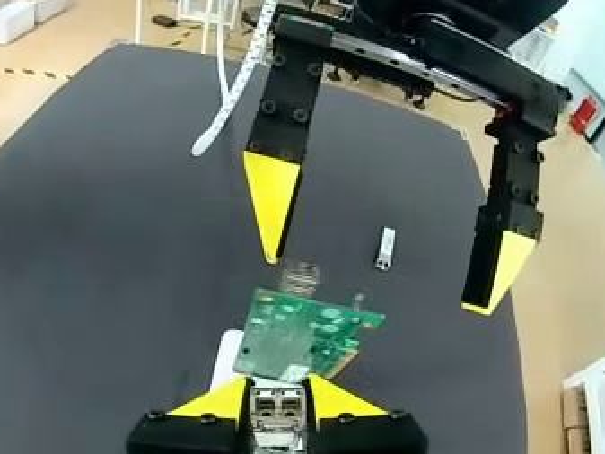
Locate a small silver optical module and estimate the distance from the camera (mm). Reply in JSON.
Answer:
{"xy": [277, 417], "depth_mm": 110}

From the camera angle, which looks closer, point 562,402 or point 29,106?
point 562,402

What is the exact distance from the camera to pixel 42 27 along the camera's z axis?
2.162 meters

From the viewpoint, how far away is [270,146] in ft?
0.432

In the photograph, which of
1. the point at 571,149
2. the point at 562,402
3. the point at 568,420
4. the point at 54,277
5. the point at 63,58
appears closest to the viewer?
the point at 54,277

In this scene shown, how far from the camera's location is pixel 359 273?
0.389 meters

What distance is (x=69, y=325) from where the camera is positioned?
0.272 m

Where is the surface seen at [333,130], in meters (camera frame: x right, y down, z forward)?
(0.045, -0.143, 0.545)

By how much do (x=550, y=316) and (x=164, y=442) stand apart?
190.0 cm

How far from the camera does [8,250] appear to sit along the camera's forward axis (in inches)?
11.59

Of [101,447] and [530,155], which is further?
[101,447]

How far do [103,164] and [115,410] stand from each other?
0.918ft

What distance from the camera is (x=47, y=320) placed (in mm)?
268

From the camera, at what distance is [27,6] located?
6.546 ft

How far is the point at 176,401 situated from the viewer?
0.262 m

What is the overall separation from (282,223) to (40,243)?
1.014 ft

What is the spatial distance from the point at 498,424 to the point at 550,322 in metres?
1.526

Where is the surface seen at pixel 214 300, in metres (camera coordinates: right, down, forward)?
(-0.078, 0.065, 0.328)
